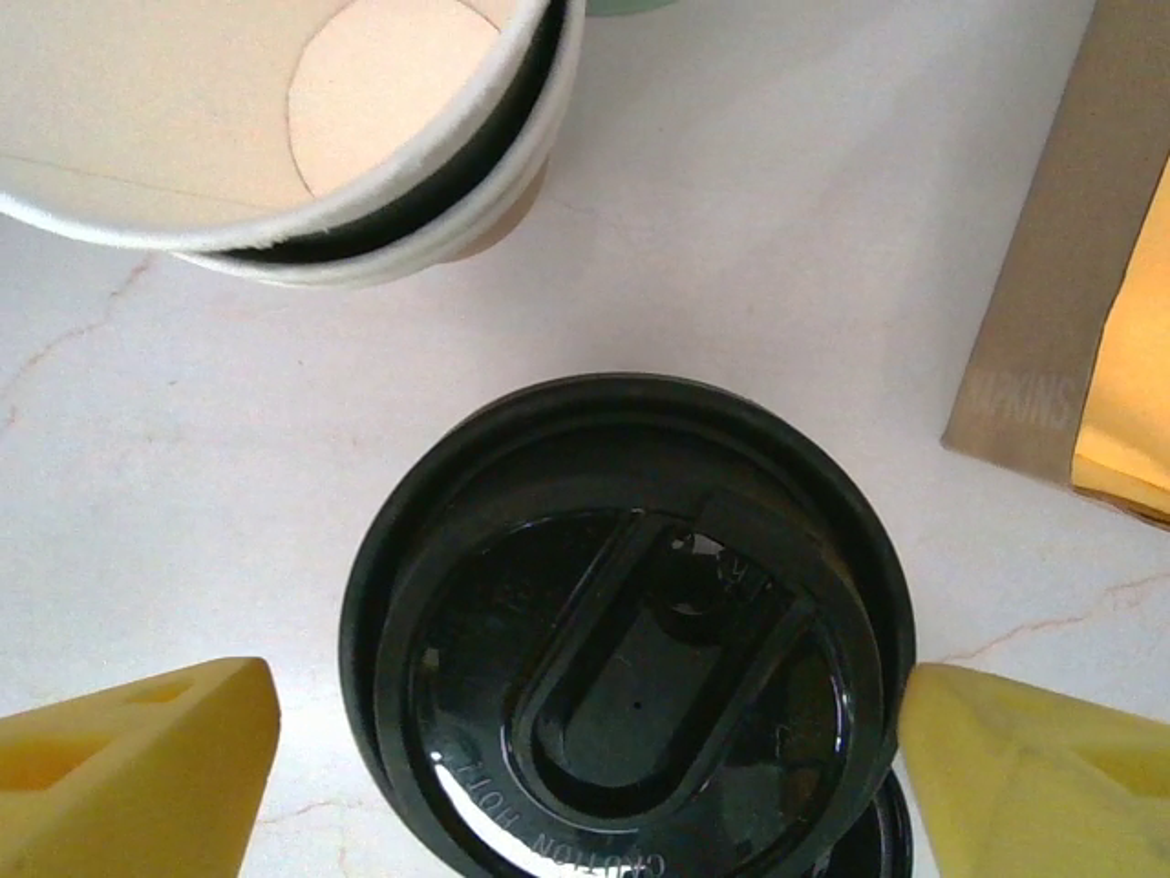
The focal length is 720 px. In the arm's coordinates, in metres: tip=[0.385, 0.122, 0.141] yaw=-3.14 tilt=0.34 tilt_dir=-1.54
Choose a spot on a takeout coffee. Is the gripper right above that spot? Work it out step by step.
Takeout coffee: pixel (631, 641)
Spot straight below the gripper: (591, 694)
Error right in the picture ≈ 0.005 m
Error up in the picture ≈ 0.007 m
Picture right, in the arm's axes = (cos(yaw), sin(yaw)) = (cos(-3.14), sin(-3.14)) = (-1.000, -0.002)
Picture up, in the arm's axes = (-sin(yaw), cos(yaw)) = (0.002, -1.000)
Move = error right × picture right + error up × picture up = 0.005 × (-1.000, -0.002) + 0.007 × (0.002, -1.000) = (-0.005, -0.007) m
New position = tip + move = (0.385, 0.122) + (-0.005, -0.007) = (0.380, 0.115) m
Distance to move = √((-0.005)² + (-0.007)²) = 0.009 m
Lined up (within 0.02 m)? 0.009 < 0.02, so yes
